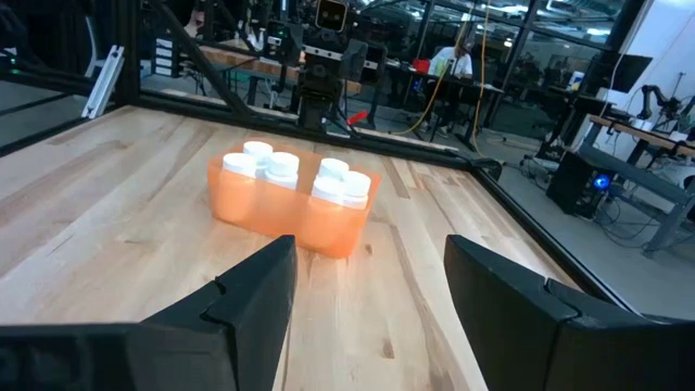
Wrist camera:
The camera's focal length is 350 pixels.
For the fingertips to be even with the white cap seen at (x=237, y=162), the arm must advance 276 millimeters.
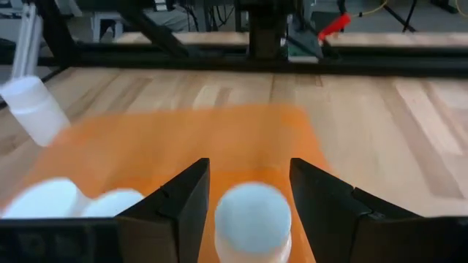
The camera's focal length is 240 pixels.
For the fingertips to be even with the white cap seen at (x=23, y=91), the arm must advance 133 millimeters.
